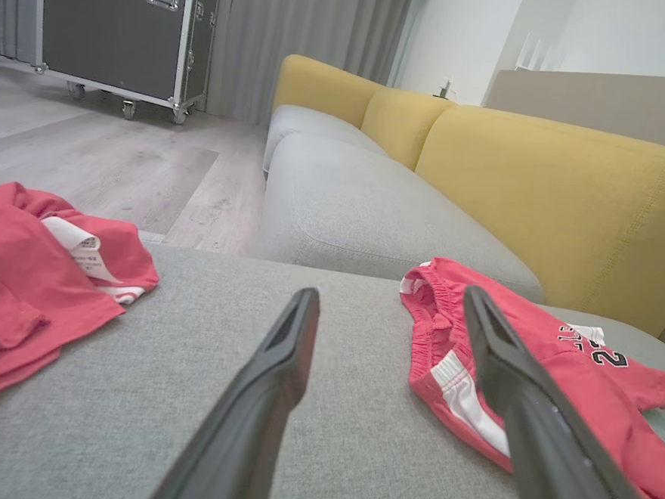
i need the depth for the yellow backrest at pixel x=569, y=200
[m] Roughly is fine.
About 0.8 m.
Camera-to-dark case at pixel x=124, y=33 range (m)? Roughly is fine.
The depth is 2.2 m.
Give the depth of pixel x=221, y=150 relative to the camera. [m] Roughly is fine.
That's 2.3 m.
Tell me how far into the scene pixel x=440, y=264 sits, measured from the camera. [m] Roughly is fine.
0.4 m, roughly.
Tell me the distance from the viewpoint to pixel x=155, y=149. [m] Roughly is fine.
It's roughly 1.9 m from the lens.
